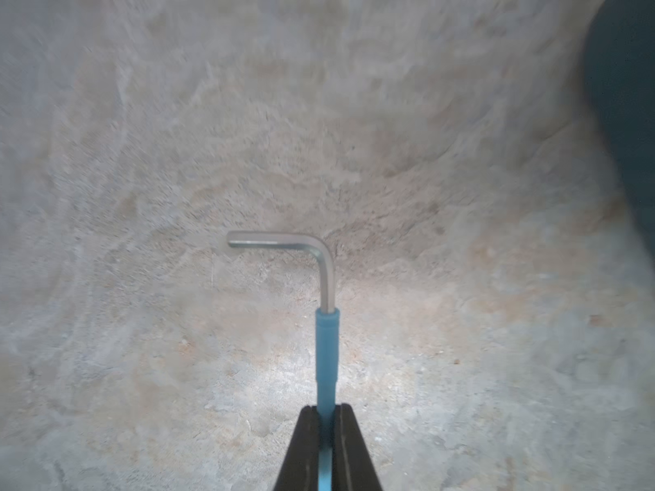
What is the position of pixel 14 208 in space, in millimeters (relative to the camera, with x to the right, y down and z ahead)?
(-216, -24, 190)

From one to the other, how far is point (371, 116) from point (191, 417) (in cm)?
22.6

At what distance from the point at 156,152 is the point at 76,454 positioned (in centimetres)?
22.0

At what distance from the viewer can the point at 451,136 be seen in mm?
167

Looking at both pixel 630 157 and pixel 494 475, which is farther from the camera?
pixel 494 475

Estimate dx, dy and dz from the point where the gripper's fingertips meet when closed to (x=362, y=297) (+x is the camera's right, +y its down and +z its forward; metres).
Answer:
(0.022, -0.022, 0.085)

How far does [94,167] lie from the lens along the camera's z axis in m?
0.184

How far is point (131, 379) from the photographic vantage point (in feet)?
0.637

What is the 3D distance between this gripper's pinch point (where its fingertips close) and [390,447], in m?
0.127

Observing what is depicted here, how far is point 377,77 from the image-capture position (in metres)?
0.168

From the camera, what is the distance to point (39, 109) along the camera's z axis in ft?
0.604

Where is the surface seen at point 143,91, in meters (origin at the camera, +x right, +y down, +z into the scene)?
(-0.118, -0.091, 0.178)

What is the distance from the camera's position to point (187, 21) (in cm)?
17.4

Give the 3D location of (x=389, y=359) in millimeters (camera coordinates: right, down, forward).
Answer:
(41, 71, 180)

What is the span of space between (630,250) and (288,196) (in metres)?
0.208

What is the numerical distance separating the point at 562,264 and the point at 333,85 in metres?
0.172

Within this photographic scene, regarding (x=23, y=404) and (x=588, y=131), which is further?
(x=23, y=404)

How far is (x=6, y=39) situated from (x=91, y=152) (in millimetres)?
86

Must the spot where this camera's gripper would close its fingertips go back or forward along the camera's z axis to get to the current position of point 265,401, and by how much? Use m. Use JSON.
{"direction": "forward", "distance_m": 0.095}

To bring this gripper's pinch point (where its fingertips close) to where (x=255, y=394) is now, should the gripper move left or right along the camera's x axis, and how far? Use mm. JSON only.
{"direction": "left", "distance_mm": 50}

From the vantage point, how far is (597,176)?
162 mm

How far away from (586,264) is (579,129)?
0.243 feet

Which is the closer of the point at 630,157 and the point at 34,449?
the point at 630,157

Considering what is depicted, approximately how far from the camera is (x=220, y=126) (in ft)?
0.578

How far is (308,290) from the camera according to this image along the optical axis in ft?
0.591
